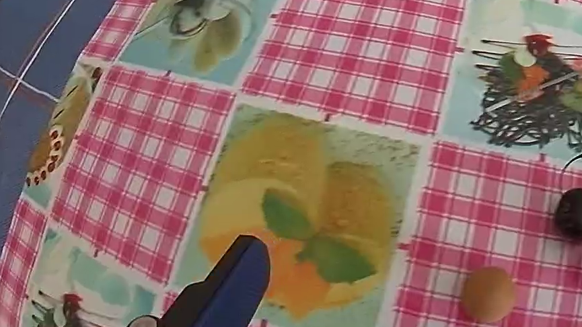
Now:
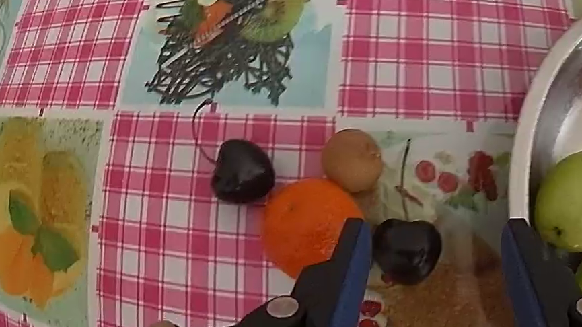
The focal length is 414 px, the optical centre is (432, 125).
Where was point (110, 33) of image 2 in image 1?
[420, 62]
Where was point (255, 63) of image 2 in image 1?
[574, 127]
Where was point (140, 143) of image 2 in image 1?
[467, 175]
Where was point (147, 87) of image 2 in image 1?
[472, 125]
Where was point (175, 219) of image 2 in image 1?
[502, 247]
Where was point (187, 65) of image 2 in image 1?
[513, 115]
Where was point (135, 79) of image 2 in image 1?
[457, 115]
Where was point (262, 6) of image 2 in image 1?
[575, 80]
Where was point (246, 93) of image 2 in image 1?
[570, 151]
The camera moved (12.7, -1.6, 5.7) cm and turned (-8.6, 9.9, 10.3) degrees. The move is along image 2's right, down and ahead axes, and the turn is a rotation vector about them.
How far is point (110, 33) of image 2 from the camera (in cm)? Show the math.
In image 1: (420, 62)
Lens distortion: too large to triangulate
Estimated depth ≈ 18.1 cm
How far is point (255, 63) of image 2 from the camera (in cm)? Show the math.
In image 1: (574, 127)
Lens distortion: too large to triangulate
Estimated depth ≈ 19.0 cm
